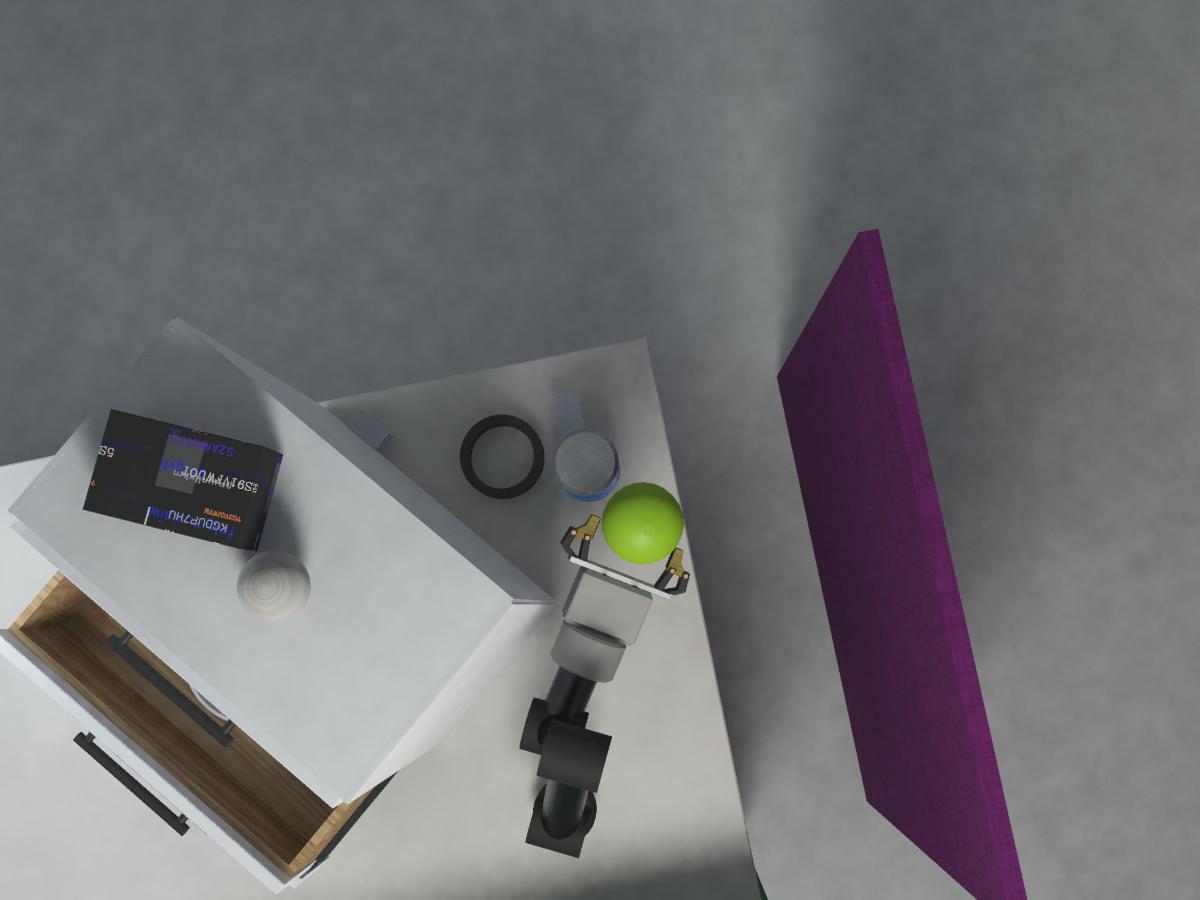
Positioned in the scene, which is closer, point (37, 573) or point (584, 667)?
point (584, 667)

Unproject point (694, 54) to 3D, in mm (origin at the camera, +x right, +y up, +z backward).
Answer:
(158, 660, -2497)

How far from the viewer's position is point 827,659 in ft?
7.832

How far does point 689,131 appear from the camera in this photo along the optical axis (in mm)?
2483

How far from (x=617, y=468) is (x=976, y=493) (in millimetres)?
950

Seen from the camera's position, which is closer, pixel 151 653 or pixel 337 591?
pixel 337 591

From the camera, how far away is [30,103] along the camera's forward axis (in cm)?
252.4

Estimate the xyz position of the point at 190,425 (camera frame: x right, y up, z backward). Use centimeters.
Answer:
(-33.3, 2.0, -121.7)

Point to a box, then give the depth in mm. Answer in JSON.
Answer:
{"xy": [183, 480], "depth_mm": 1153}

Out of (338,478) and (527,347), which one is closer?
(338,478)

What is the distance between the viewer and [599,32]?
2.506 m

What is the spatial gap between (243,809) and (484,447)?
0.546 meters

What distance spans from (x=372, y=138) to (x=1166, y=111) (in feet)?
4.308

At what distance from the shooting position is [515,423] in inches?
69.00

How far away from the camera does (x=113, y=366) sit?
8.111 ft

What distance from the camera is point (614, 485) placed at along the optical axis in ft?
5.675

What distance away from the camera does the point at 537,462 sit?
1747 millimetres

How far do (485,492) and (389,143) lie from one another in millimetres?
963
